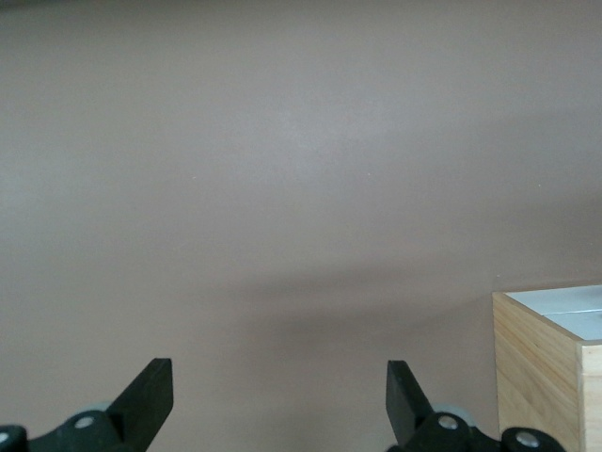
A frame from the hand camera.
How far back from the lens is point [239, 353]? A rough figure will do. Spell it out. sixty-one centimetres
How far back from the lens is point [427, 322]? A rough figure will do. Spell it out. fifty-nine centimetres
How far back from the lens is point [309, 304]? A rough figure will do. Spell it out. fifty-nine centimetres
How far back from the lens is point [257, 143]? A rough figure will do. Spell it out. fifty-seven centimetres
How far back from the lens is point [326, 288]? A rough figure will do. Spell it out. fifty-nine centimetres
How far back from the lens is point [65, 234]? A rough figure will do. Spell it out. sixty-one centimetres
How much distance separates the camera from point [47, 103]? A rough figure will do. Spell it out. fifty-eight centimetres
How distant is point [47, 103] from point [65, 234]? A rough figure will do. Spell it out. twenty-one centimetres
